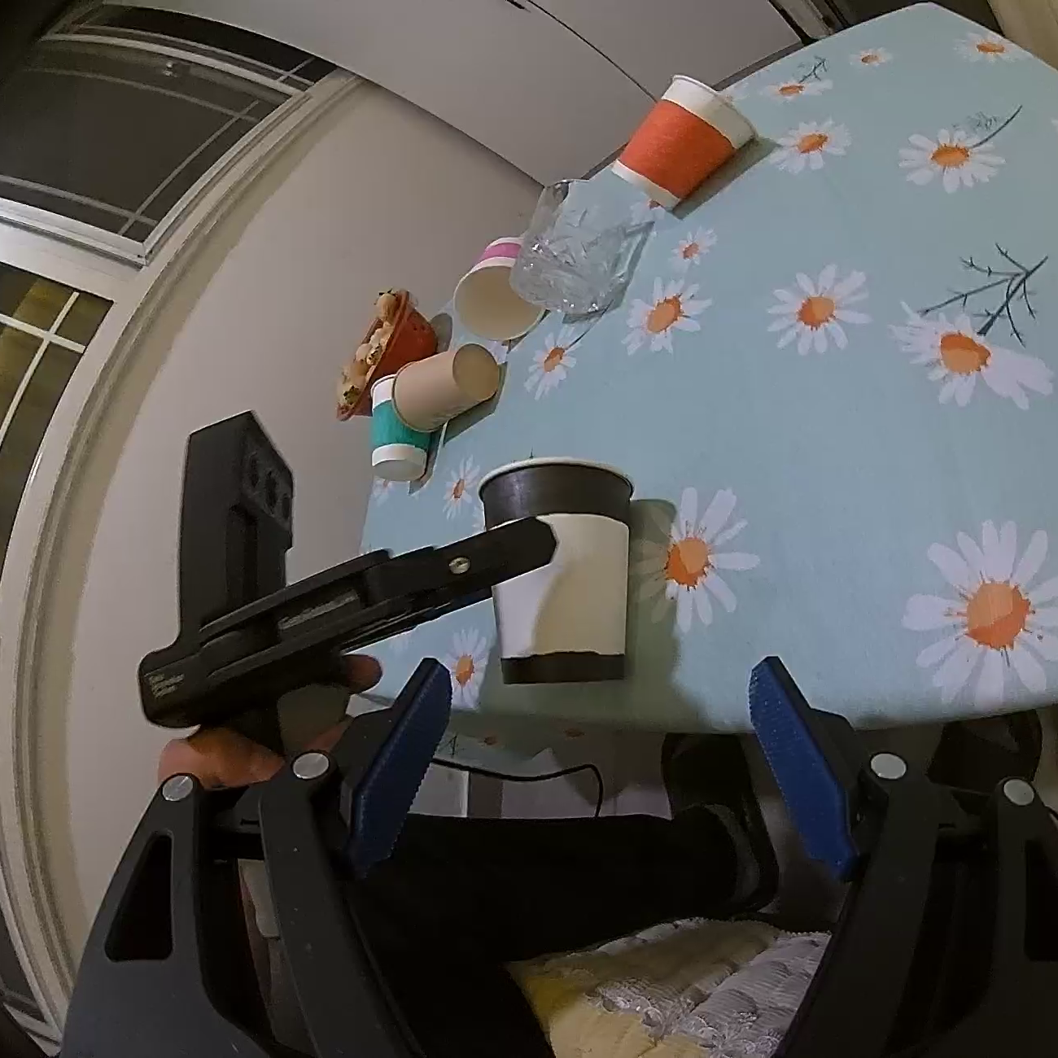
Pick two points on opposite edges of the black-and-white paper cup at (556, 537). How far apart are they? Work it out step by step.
Physical size ≈ 9.0 cm
Opposite edges: (554, 458), (561, 681)
Size in pixels = √((561 − 554)² + (681 − 458)²) = 223 px
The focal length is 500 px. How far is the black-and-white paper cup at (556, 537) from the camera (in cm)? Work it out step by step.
Depth = focal length × physical size / size in pixels = 500 × 9.0 / 223 = 20.2 cm
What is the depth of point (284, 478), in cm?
21.5
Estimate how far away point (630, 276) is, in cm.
31.4
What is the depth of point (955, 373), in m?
0.145
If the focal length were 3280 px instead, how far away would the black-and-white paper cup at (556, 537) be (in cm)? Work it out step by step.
Depth = focal length × physical size / size in pixels = 3280 × 9.0 / 223 = 132.4 cm
